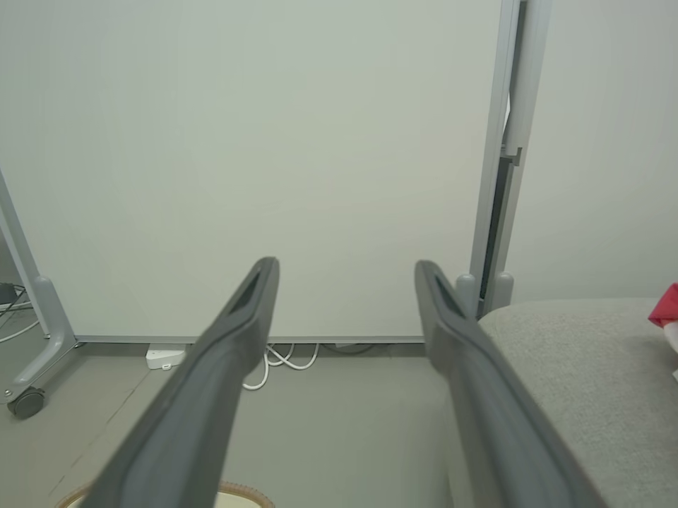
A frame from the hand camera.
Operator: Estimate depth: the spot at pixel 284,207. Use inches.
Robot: 27.0 inches
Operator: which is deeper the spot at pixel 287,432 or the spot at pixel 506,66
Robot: The spot at pixel 287,432
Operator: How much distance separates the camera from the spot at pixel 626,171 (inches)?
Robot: 24.1 inches
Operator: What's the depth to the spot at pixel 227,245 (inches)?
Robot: 28.7 inches
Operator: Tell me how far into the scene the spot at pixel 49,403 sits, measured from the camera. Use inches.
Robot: 29.9 inches
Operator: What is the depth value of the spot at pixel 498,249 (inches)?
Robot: 27.5 inches
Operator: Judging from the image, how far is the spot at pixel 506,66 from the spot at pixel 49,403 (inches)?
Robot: 45.1 inches
